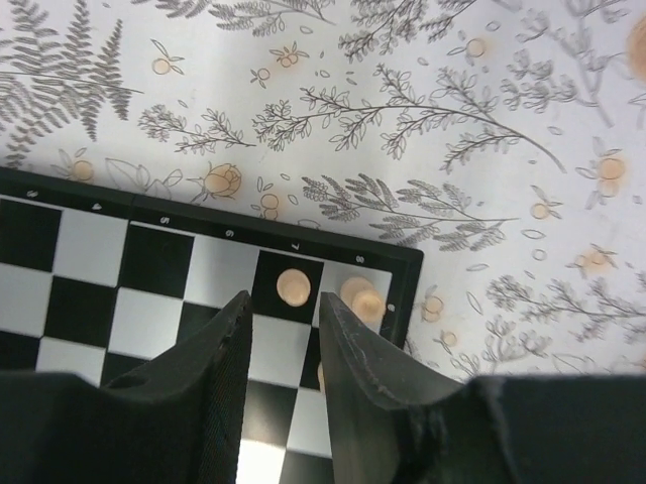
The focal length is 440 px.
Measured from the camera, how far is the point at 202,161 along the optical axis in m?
0.219

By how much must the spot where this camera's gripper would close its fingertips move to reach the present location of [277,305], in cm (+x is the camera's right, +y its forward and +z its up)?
(-1.0, 6.1, -1.0)

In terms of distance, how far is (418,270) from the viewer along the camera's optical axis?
215 millimetres

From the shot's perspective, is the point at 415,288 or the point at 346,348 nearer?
the point at 346,348

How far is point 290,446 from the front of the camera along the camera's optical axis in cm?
21.4

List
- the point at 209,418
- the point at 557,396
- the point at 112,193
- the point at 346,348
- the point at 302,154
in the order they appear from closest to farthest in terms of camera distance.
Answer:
the point at 557,396 → the point at 209,418 → the point at 346,348 → the point at 112,193 → the point at 302,154

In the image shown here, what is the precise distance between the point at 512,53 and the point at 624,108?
65 millimetres

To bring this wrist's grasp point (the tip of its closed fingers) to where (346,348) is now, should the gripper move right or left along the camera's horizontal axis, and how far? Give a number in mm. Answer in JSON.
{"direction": "right", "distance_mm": 18}

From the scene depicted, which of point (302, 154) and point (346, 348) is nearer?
point (346, 348)

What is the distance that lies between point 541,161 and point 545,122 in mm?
20

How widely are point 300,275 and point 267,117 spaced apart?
8.2 cm

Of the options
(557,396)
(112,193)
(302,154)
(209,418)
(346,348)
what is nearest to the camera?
(557,396)

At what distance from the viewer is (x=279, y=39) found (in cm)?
21.9

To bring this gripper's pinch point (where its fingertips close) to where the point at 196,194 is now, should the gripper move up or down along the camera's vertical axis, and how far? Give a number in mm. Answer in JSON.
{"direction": "up", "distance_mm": 45}

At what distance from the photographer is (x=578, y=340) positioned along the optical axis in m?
0.240

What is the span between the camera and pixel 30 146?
211 millimetres

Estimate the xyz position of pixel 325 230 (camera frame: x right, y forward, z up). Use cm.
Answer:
(0.1, 22.6, 0.6)

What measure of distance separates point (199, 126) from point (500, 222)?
0.163m

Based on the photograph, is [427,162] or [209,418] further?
[427,162]

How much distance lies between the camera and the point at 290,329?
0.692 feet

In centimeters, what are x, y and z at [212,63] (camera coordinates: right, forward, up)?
(-5.6, 21.7, 9.1)

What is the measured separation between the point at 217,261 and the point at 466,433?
0.181 m

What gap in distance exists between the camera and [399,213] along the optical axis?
0.751ft

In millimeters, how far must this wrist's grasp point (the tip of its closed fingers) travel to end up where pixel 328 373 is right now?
40

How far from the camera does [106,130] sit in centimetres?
21.4

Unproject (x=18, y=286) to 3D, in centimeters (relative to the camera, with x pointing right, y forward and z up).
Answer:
(-14.7, 19.9, -2.2)

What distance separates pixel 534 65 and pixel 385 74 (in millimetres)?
77
